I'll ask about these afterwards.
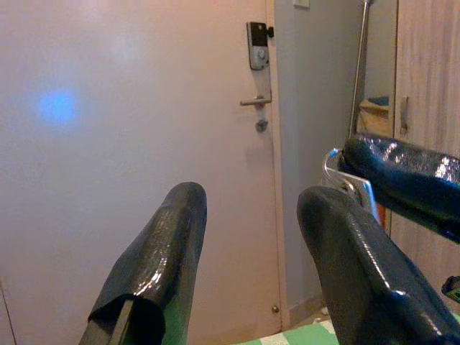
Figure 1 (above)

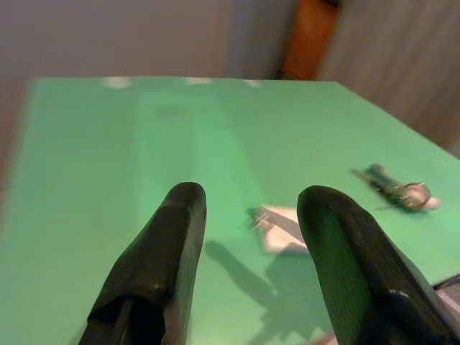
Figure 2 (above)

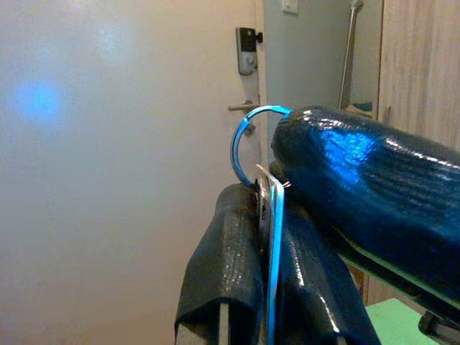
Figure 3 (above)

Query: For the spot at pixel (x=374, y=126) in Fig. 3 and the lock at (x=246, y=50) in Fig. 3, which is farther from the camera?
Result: The lock at (x=246, y=50) in Fig. 3.
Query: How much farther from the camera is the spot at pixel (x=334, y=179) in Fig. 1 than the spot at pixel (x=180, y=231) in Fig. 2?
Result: 5.5 centimeters.
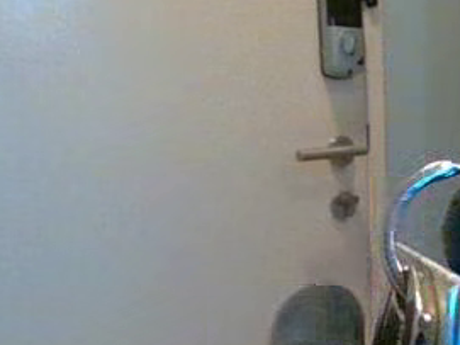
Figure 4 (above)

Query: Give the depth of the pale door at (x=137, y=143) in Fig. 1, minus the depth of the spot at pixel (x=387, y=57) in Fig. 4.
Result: -18.9 centimeters.
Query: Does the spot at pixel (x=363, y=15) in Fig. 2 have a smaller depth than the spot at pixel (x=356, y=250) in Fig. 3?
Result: No.
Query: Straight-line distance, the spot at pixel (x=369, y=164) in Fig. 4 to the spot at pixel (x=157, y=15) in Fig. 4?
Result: Around 33.7 centimeters.
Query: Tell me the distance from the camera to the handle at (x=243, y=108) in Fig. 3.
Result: Around 92.3 centimeters.
